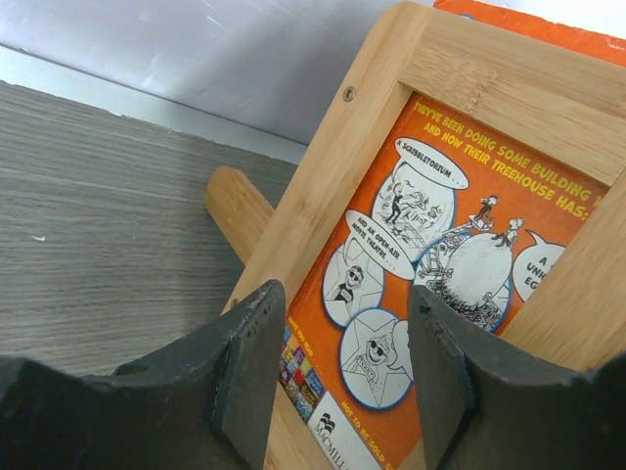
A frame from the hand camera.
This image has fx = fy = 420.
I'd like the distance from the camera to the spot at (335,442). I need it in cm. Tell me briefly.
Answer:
I'd say 16.9 cm.
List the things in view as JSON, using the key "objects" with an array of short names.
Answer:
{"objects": ["wooden frame", "round wooden peg or leg", "orange book with cartoon drawings", "grey wood-grain surface", "pale grey panel", "black gripper fingers"]}
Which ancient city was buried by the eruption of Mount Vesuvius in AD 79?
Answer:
Pompeii was buried by that eruption.
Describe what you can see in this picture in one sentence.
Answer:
A wooden frame with a round peg-like leg sits on a grey wood-grain surface, with an orange illustrated book cover visible through it and two black gripper fingers in the foreground.
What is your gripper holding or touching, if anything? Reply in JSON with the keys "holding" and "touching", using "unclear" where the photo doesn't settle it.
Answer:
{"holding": null, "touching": "unclear"}
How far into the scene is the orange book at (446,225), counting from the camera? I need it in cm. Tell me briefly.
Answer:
The orange book at (446,225) sits about 15.0 cm away.
